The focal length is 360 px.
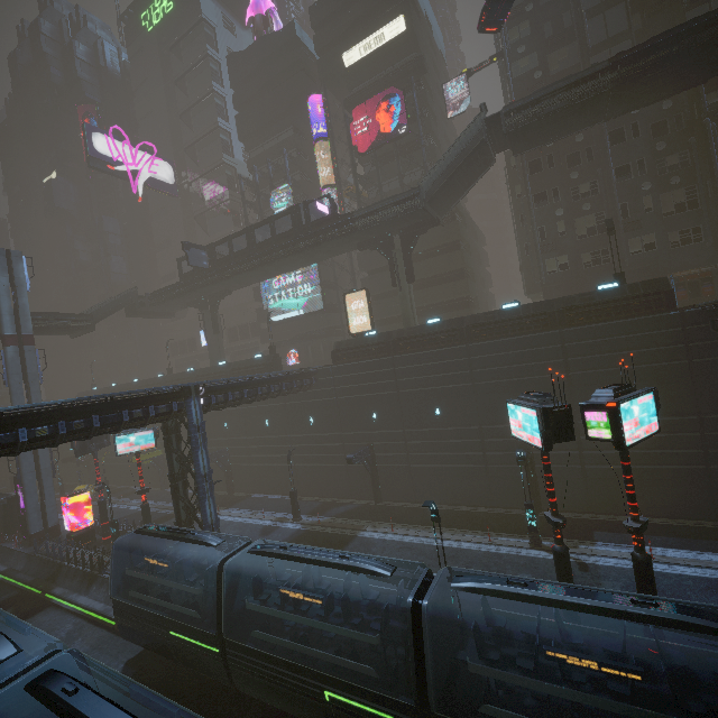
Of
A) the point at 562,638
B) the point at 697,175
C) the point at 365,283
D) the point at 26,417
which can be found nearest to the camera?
the point at 562,638

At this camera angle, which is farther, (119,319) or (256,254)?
(119,319)

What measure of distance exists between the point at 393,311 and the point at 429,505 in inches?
1110

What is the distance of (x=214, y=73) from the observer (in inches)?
2354

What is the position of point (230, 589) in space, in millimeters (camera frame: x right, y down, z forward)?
(-5085, 9126, 14211)

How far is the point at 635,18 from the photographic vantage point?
2920 centimetres

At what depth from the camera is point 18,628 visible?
1253 cm

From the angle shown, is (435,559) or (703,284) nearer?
(435,559)

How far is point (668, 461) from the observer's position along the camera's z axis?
2088 cm

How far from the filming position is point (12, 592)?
26500mm

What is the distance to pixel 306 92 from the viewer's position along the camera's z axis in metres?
44.7

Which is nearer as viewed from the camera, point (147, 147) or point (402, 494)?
point (402, 494)

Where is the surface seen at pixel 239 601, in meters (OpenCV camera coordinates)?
(-4.82, 9.80, 14.48)

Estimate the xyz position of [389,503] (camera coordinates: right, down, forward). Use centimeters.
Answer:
(255, 1192, 2967)

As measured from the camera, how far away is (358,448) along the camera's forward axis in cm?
3106

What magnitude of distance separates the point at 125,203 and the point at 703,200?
8790cm

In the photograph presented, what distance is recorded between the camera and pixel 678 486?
20.9 m

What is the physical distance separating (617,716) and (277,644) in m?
10.2

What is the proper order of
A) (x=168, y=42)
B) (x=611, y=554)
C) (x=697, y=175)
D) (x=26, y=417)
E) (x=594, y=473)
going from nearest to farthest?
1. (x=26, y=417)
2. (x=611, y=554)
3. (x=594, y=473)
4. (x=697, y=175)
5. (x=168, y=42)

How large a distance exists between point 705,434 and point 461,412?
13.5 meters

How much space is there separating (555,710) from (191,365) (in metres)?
66.1

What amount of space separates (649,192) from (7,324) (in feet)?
183

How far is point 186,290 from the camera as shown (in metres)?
42.4
